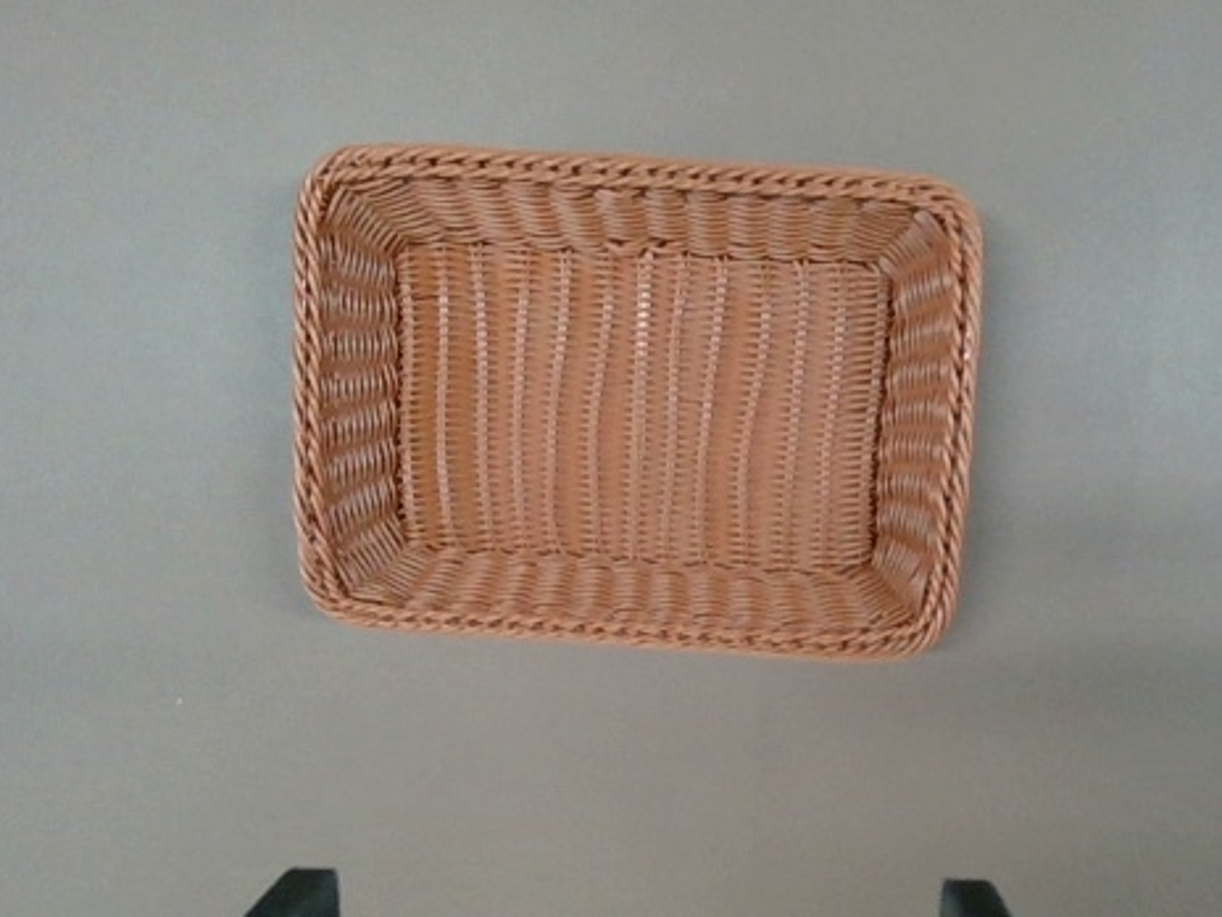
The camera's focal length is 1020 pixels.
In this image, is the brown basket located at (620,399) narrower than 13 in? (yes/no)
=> yes
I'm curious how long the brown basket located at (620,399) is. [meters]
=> about 0.343 m
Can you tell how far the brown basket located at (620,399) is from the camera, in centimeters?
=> about 57.6 cm
